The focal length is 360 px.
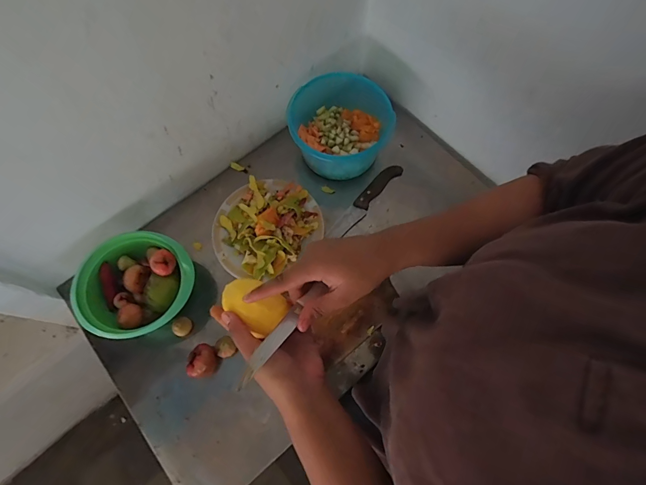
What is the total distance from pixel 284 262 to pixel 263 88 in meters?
0.334

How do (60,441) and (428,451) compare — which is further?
(60,441)

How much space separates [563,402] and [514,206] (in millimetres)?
254

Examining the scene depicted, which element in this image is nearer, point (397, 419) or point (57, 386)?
point (397, 419)

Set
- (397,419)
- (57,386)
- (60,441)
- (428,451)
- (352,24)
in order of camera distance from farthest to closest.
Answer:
1. (60,441)
2. (57,386)
3. (352,24)
4. (397,419)
5. (428,451)

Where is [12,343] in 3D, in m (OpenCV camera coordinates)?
(-0.690, 0.225, 0.790)

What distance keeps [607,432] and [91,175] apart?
68.6 centimetres

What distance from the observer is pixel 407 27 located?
0.672 m

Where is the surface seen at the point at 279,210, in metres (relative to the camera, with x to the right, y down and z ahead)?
(-0.087, -0.065, 0.711)

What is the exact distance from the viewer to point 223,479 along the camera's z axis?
0.575 m

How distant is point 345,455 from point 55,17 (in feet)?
2.050

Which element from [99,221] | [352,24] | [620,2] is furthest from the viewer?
[352,24]

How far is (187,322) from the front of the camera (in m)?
0.655

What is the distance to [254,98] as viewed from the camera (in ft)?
2.223

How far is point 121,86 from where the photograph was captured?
1.749ft

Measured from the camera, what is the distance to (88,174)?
577 millimetres

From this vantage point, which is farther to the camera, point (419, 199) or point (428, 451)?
point (419, 199)

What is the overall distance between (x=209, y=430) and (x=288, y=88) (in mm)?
648

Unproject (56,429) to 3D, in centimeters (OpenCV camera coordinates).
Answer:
(-87.4, 61.3, 116.4)

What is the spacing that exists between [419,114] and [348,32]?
23.2 centimetres

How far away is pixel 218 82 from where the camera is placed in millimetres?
593

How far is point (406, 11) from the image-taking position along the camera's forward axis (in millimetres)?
642

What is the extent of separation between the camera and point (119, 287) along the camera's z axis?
652 mm
